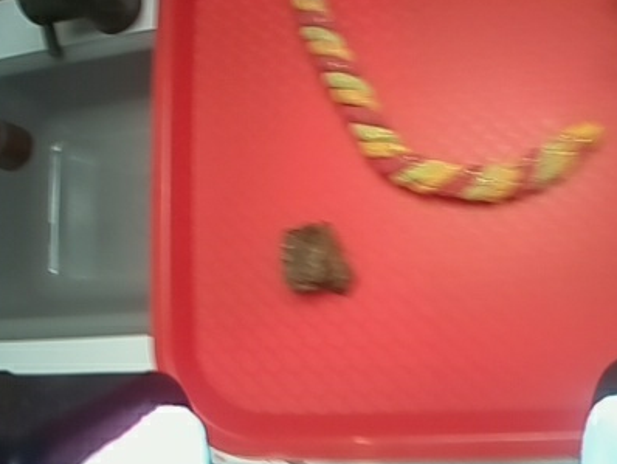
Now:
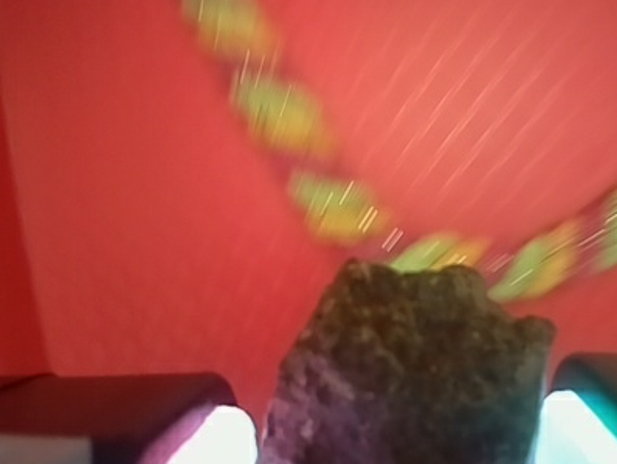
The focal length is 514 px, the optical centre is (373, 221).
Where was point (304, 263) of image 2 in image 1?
[360, 183]
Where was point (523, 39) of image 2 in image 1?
[492, 58]
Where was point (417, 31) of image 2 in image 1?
[431, 54]
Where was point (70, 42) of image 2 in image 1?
[239, 60]
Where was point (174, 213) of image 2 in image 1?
[287, 153]
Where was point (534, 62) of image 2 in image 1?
[498, 70]
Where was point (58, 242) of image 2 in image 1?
[219, 170]
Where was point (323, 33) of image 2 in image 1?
[378, 56]
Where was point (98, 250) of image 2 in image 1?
[241, 174]
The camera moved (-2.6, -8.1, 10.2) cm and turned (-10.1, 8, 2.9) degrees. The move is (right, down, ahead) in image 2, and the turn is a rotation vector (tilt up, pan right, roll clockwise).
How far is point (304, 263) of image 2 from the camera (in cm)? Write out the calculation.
Match in image 1: (360, 183)
Lens distortion: small
Corrected for the turn = (360, 183) rotated by (10.1, -8, -2.9) degrees = (281, 91)
Disparity in y = 91 - 263 = -172 px
Pixels from centre = 91 - 221 = -130 px
Depth = (focal length * move down - pixels from centre * move ahead) / disparity = (514 * (-8.1) - (-130) * 10.2) / (-172) = (-4163.4 - (-1326)) / (-172) = -2837.4 / (-172) = 16.5 cm
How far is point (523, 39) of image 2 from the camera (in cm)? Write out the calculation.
Match in image 1: (492, 58)
Lens distortion: small
Corrected for the turn = (492, 58) rotated by (10.1, -8, -2.9) degrees = (413, -48)
Disparity in x = 413 - 523 = -110 px
Pixels from centre = 413 - 373 = 40 px
Depth = (focal length * move right - pixels from centre * move ahead) / disparity = (514 * (-2.6) - 40 * 10.2) / (-110) = (-1336.4 - 408) / (-110) = -1744.4 / (-110) = 15.9 cm
